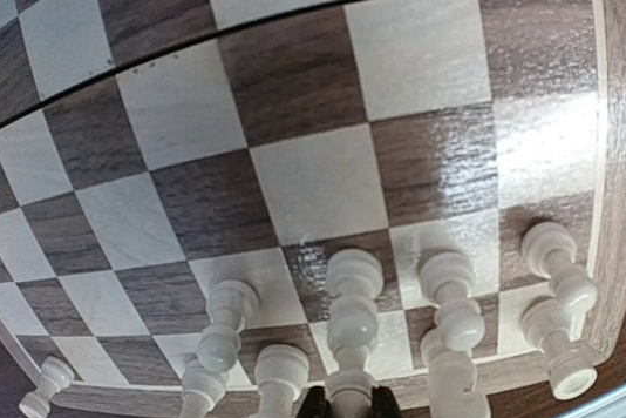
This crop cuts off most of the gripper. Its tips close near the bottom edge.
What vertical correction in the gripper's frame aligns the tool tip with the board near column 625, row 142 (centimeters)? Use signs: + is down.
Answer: -6.3
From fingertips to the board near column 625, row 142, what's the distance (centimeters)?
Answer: 10.4
